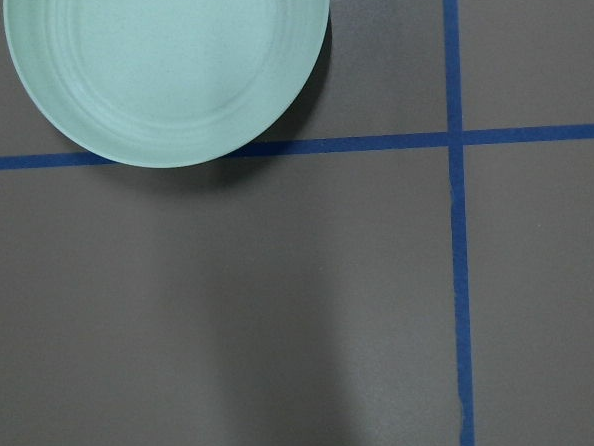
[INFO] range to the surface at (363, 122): 0.330 m
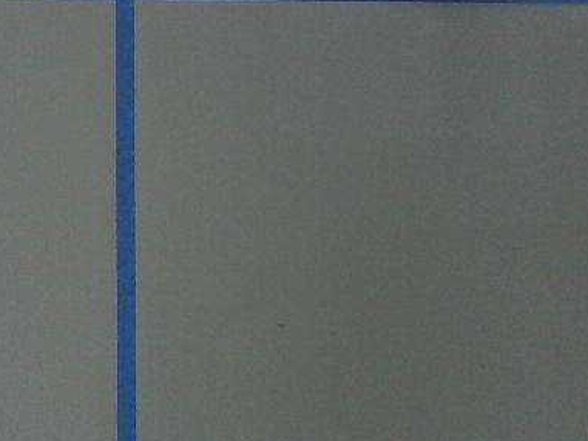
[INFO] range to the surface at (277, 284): 0.397 m
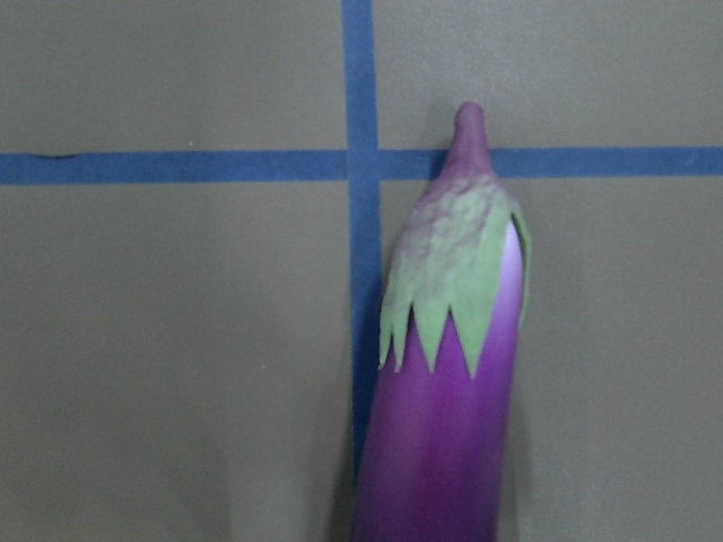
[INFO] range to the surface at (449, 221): 0.137 m
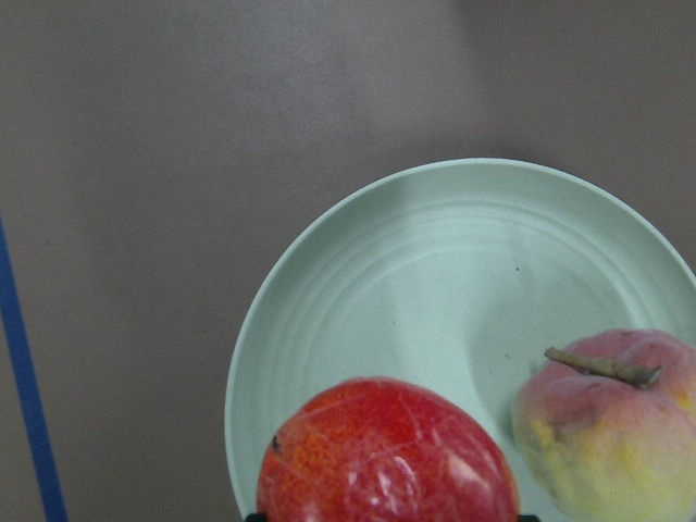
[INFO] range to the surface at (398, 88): 0.259 m
